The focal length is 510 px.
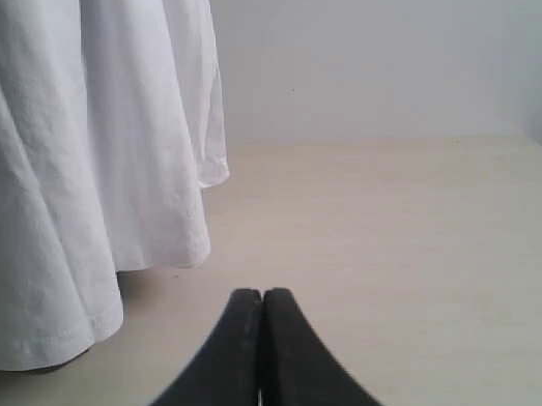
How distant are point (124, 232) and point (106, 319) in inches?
2.55

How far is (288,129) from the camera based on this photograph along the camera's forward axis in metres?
0.71

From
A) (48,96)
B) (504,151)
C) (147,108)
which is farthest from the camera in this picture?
(504,151)

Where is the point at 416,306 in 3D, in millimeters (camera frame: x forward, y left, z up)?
(414, -115, -82)

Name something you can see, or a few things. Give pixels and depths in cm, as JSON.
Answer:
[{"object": "wall", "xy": [375, 49], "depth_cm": 66.3}, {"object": "shirt", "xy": [45, 163], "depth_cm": 24.9}]

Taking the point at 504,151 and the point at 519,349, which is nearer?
the point at 519,349

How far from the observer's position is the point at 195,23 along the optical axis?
1.273ft

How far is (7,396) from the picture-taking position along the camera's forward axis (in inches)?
13.17

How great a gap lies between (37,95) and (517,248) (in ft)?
1.40

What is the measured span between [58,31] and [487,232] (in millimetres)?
421

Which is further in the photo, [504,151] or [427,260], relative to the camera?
[504,151]

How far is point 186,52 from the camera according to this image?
1.276 ft

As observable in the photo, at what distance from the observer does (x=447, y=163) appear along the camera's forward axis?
641 mm

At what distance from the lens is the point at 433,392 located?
34.5cm

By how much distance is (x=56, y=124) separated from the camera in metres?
0.25

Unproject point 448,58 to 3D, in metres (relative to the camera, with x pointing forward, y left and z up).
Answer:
(0.674, -0.233, 0.190)

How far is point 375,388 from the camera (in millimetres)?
346

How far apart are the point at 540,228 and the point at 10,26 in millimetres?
486
